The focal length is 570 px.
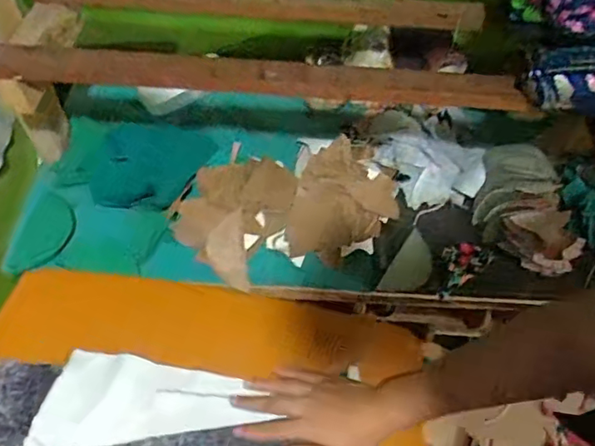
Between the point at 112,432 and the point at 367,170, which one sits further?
the point at 367,170

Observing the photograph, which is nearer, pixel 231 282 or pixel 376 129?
pixel 231 282

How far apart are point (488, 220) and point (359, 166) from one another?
0.650 feet

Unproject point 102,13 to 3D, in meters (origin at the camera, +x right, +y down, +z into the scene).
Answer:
(-0.299, -0.322, 0.881)

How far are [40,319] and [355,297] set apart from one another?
397 millimetres

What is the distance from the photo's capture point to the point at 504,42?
2.832 feet

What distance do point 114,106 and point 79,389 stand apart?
0.503 meters

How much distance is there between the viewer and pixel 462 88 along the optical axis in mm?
643

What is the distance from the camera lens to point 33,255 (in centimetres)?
80.9

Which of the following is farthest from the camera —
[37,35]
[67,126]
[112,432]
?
[67,126]

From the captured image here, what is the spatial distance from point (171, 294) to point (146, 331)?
0.049 m

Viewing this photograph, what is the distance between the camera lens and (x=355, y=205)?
2.622 ft

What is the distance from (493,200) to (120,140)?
1.800 feet

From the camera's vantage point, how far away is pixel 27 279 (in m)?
0.628

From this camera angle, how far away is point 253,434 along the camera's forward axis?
54.8 cm

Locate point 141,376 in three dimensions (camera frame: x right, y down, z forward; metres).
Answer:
(-0.161, 0.159, 0.591)

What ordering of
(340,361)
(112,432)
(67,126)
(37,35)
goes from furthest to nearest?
(67,126) → (37,35) → (340,361) → (112,432)

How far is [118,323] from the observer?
2.052 feet

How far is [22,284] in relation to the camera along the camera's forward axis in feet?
2.044

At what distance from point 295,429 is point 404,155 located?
45.9 cm

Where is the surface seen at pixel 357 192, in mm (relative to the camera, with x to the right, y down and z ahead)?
(85, -43, 809)

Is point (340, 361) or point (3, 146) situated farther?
point (3, 146)

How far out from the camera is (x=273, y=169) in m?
0.873
